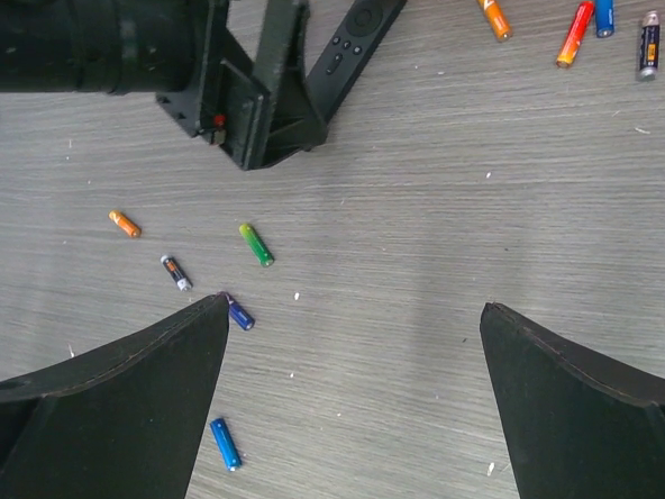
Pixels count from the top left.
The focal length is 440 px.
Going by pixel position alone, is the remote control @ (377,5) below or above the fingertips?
Above.

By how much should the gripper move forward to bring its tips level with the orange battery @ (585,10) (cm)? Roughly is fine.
22

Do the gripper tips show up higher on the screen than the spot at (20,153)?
No.

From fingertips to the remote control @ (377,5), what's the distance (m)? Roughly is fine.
0.29

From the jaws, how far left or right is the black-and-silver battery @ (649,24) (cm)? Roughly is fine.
right by 18

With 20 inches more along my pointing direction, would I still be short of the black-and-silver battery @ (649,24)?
No.

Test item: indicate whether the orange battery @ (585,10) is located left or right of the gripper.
right

